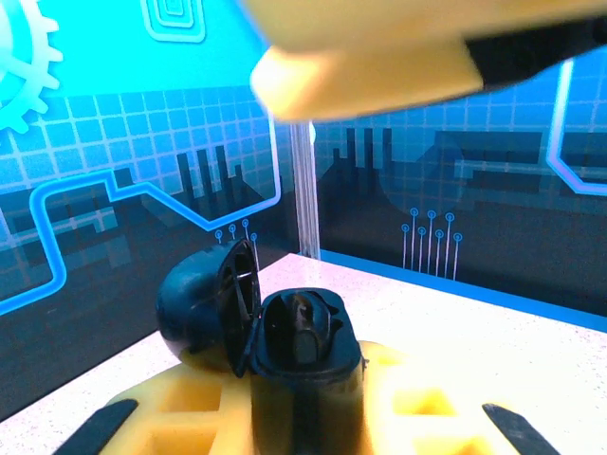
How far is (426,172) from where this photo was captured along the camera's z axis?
72.9 cm

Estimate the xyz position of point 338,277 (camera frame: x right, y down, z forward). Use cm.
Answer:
(7.5, 10.9, 80.0)

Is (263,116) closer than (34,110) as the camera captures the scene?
No

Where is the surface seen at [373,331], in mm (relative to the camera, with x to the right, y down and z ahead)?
(116, 173, 613)

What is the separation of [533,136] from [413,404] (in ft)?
2.18

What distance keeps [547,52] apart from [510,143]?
0.60 meters

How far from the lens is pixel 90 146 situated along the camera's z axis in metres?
0.53

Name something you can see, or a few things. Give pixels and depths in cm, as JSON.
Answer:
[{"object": "black charging case", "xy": [305, 343], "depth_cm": 6.5}]

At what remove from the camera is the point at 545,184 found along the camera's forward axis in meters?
0.61

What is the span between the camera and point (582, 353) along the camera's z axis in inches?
20.71

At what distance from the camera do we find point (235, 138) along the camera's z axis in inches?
29.24

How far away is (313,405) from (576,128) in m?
0.67

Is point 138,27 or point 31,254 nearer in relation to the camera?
point 31,254

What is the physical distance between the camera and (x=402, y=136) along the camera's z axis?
28.97 inches

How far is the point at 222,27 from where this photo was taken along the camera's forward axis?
0.68m

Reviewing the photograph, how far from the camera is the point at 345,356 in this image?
64 millimetres

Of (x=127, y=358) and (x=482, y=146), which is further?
(x=482, y=146)

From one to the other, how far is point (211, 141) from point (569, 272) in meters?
0.68
